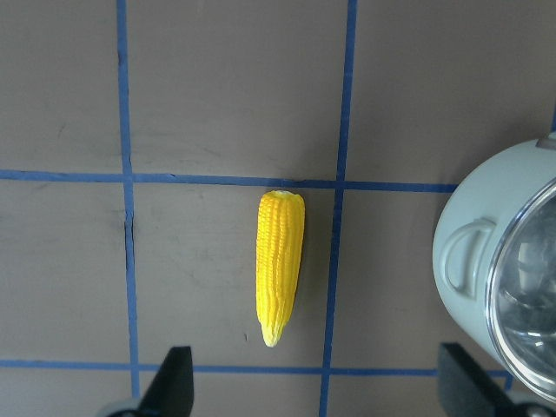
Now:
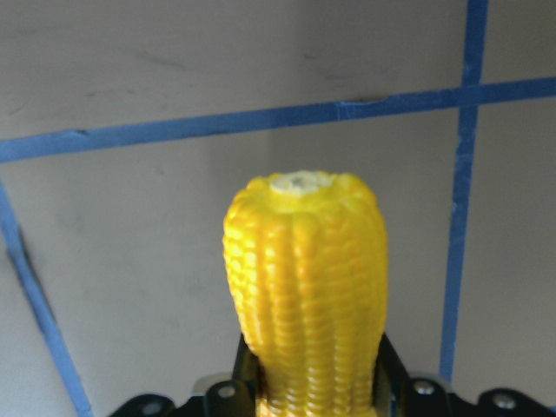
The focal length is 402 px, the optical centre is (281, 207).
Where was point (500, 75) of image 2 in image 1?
[353, 178]
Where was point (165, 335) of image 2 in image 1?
[185, 280]
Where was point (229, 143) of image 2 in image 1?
[233, 189]
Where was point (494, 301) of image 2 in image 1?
[354, 289]
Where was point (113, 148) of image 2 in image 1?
[184, 183]
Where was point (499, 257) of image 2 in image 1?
[355, 265]
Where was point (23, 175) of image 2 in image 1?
[143, 189]
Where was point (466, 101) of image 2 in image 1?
[338, 186]
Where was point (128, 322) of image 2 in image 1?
[169, 269]
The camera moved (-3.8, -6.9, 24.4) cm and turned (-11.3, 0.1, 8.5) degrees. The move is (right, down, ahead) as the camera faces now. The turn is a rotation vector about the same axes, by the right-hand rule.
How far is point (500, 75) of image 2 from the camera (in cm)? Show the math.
Match in image 1: (353, 178)
Lens distortion: small
With the camera's turn undone = (353, 178) rotated by (11.3, -0.1, -8.5) degrees = (344, 86)
Parallax in x = 344 − 500 = -156 px
Pixels from centre = 344 − 281 = 63 px
Depth = (focal length × move right − pixels from centre × move ahead) ÷ parallax = (402 × (-3.8) − 63 × 24.4) ÷ (-156) = (-1527.6 − 1537.2) ÷ (-156) = -3064.8 ÷ (-156) = 19.6 cm
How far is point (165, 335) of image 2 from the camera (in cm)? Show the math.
Match in image 1: (185, 280)
Lens distortion: small
With the camera's turn undone = (185, 280) rotated by (11.3, -0.1, -8.5) degrees = (192, 213)
Parallax in y = 213 − 335 = -122 px
Pixels from centre = 213 − 207 = 6 px
Depth = (focal length × move down − pixels from centre × move ahead) ÷ parallax = (402 × (-6.9) − 6 × 24.4) ÷ (-122) = (-2773.8 − 146.4) ÷ (-122) = -2920.2 ÷ (-122) = 23.9 cm
